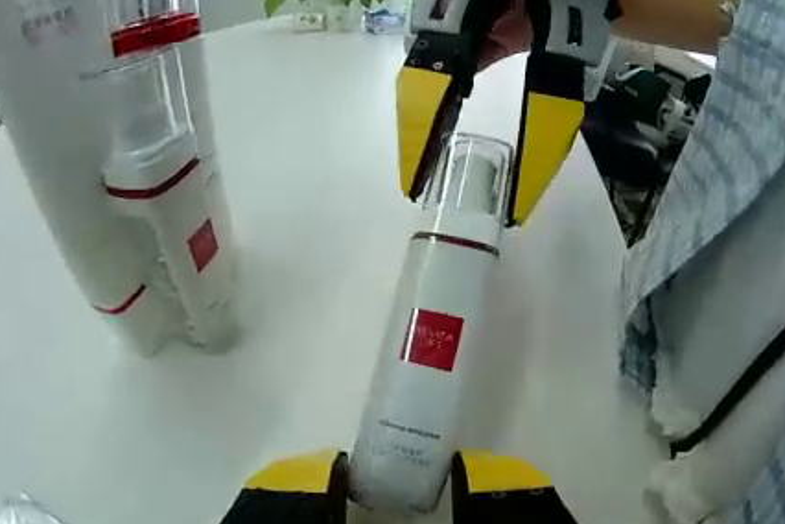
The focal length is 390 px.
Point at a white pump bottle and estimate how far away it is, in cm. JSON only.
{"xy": [433, 342], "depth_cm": 10.2}
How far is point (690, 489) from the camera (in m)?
0.10
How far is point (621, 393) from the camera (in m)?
0.15
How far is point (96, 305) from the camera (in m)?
0.12
